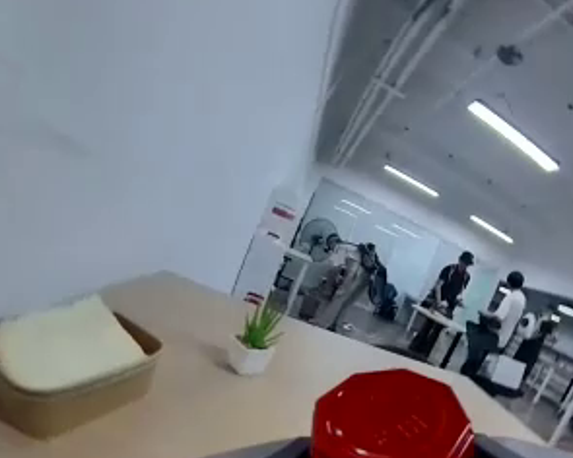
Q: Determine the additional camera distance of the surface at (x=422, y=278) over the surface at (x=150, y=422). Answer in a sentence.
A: Measured from the camera, the surface at (x=422, y=278) sits behind the surface at (x=150, y=422) by 4.408 metres.
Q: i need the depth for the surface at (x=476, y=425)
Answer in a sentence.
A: The surface at (x=476, y=425) lies at roughly 0.424 metres from the camera.
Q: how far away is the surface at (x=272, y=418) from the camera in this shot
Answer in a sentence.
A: The surface at (x=272, y=418) has a depth from the camera of 0.321 metres.
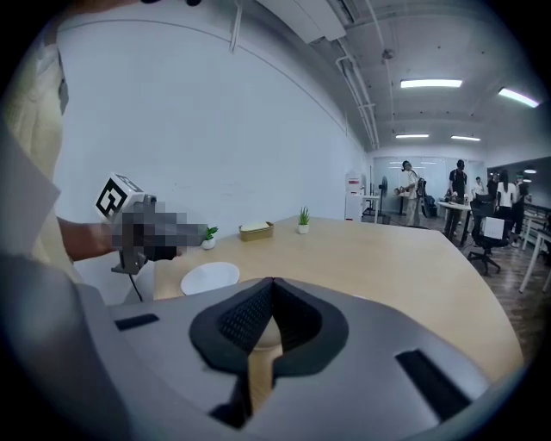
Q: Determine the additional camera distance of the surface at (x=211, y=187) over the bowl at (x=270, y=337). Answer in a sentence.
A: Measured from the camera, the surface at (x=211, y=187) sits behind the bowl at (x=270, y=337) by 0.464 metres.
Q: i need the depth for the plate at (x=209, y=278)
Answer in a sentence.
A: The plate at (x=209, y=278) lies at roughly 0.309 metres from the camera.
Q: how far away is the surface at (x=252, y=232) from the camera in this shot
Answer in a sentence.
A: The surface at (x=252, y=232) has a depth from the camera of 0.579 metres.
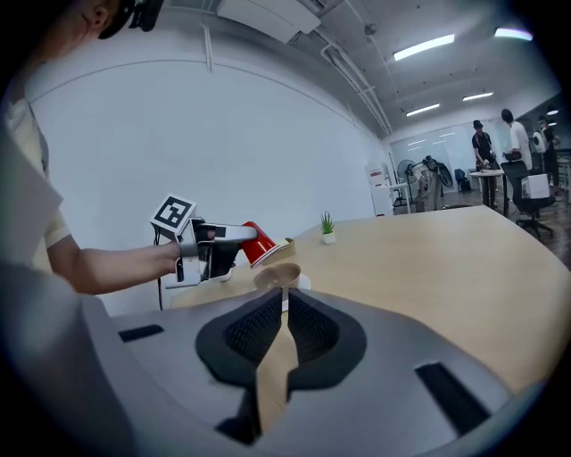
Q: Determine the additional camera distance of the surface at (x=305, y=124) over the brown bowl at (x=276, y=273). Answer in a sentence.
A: Measured from the camera, the surface at (x=305, y=124) sits behind the brown bowl at (x=276, y=273) by 0.782 metres.
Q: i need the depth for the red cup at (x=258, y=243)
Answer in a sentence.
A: The red cup at (x=258, y=243) lies at roughly 0.244 metres from the camera.
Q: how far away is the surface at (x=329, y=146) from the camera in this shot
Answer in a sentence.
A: The surface at (x=329, y=146) has a depth from the camera of 1.359 metres.
